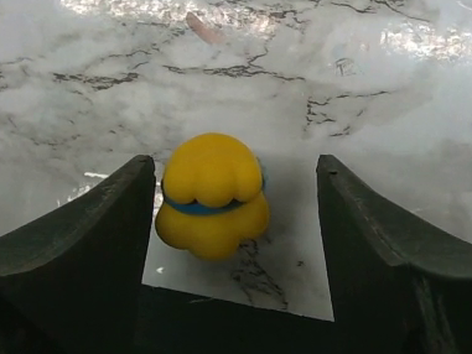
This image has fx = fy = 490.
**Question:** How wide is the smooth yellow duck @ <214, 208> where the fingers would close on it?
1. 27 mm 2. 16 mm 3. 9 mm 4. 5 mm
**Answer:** 1. 27 mm

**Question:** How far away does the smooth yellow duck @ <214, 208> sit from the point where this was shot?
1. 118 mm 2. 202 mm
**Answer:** 1. 118 mm

